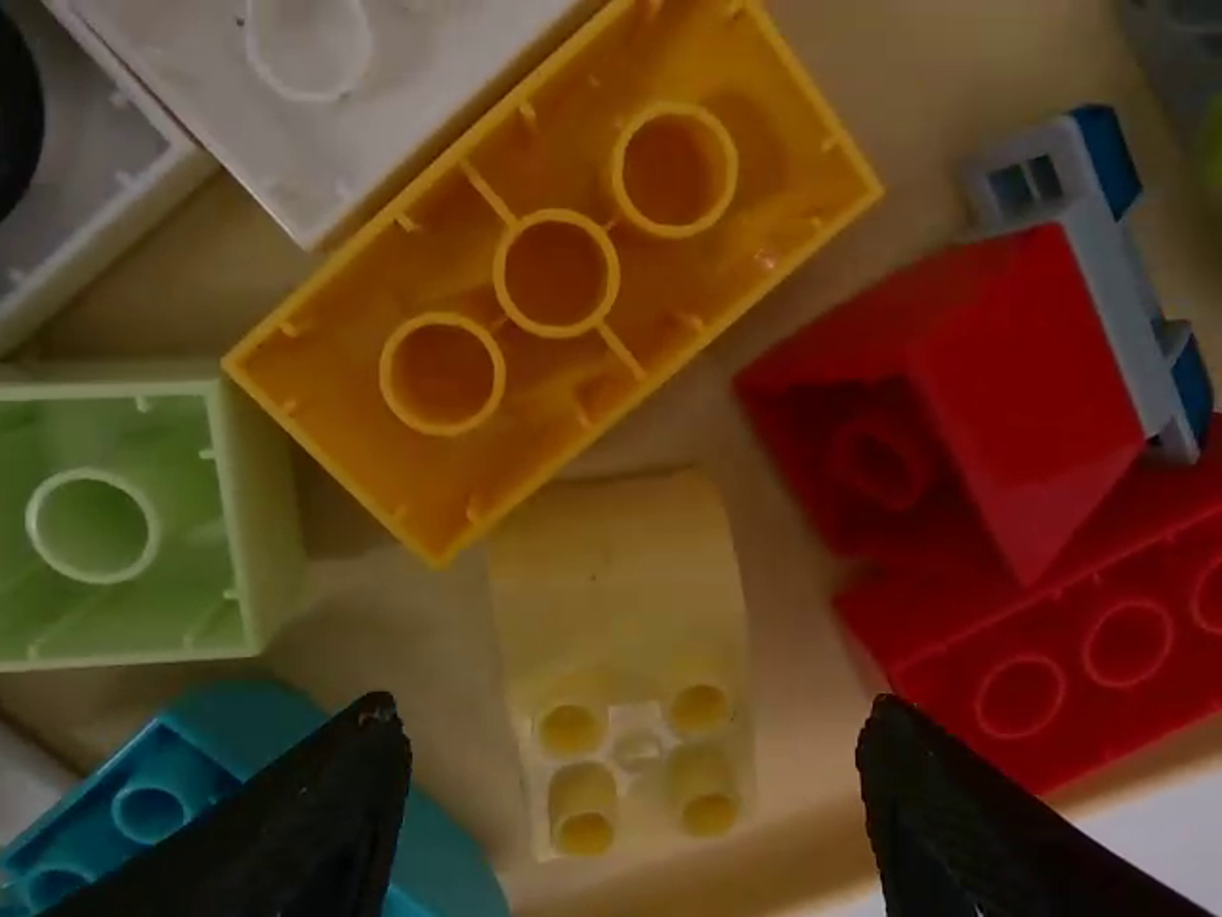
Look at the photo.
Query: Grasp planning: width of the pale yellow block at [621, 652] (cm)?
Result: That'd be about 3.2 centimetres.
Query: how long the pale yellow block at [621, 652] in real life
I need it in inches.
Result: That's around 2.0 inches.
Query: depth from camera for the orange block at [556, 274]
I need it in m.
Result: Close to 0.084 metres.
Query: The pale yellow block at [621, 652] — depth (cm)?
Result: 9.6 centimetres, roughly.
